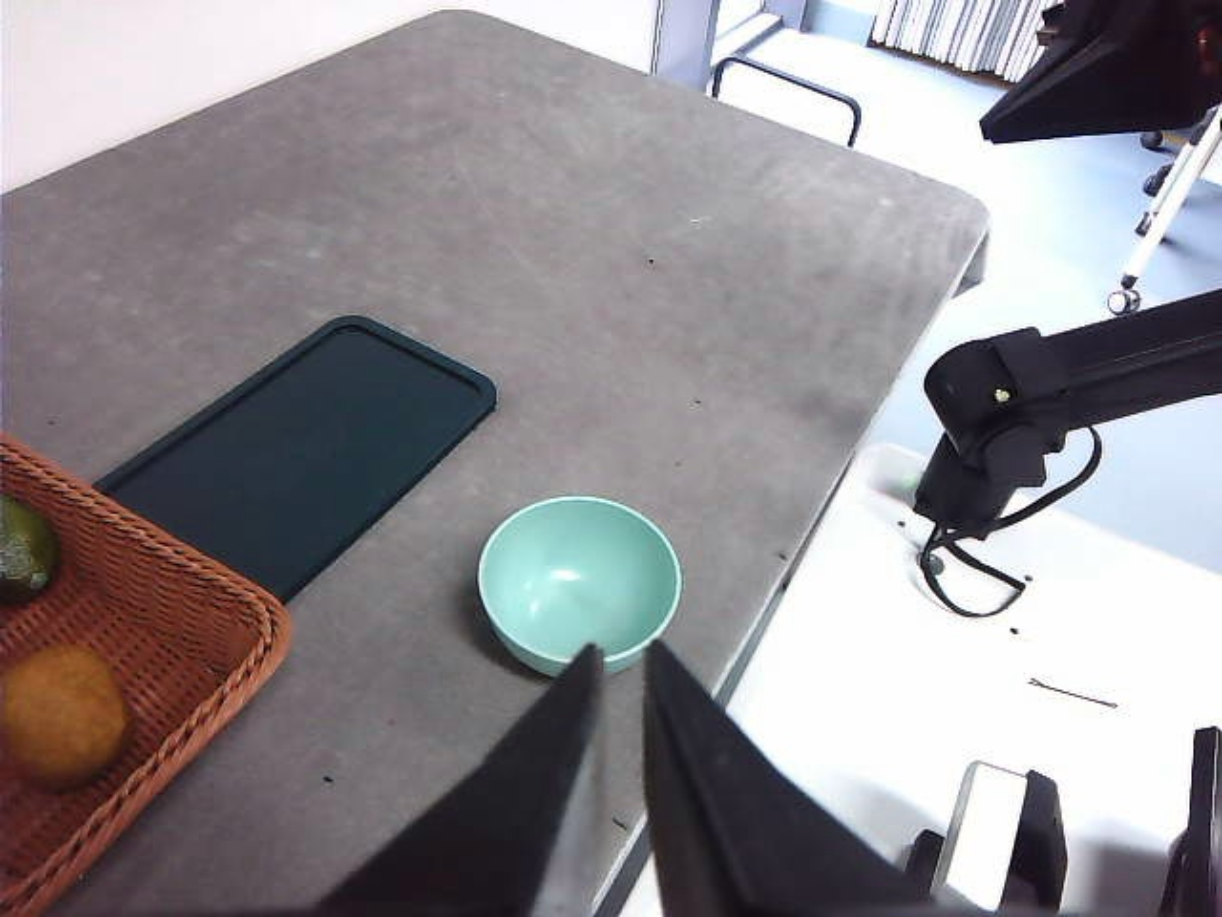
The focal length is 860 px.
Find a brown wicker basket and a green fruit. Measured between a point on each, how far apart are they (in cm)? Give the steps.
Brown wicker basket: pixel (193, 639), depth ≈ 48.9 cm
Green fruit: pixel (27, 539), depth ≈ 48.3 cm
Offset across the image ≈ 10.6 cm
Depth offset = 48.9 − 48.3 = 0.6 cm
Total distance = √(offset across the image² + depth offset²) = √(10.6² + 0.6²) = 10.6 cm
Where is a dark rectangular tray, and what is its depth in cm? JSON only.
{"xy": [273, 478], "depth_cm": 59.9}
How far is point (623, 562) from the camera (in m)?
0.554
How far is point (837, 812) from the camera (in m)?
0.491
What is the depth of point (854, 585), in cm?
59.8
